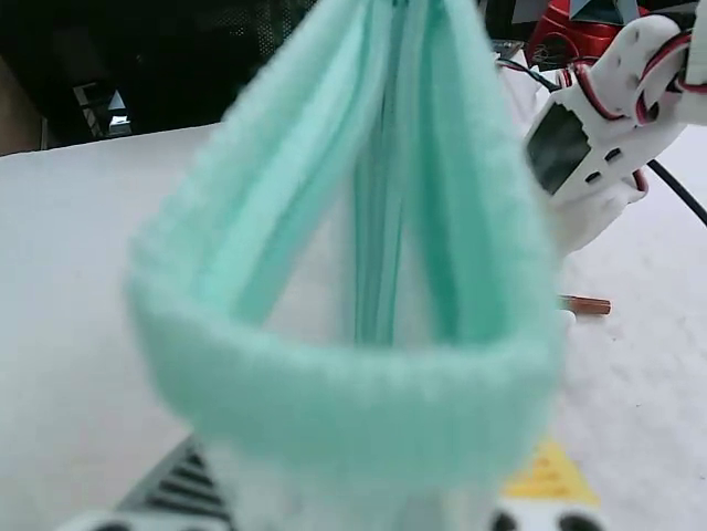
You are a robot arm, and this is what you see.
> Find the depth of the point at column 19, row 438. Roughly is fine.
About 25 centimeters
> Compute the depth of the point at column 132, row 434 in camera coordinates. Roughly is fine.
About 25 centimeters
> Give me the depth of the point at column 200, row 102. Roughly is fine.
About 59 centimeters
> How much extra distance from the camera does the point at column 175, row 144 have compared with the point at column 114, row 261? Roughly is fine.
About 10 centimeters
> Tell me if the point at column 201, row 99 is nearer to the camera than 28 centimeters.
No
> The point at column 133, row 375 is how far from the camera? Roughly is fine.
About 27 centimeters
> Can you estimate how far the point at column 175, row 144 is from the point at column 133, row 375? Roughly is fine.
About 23 centimeters
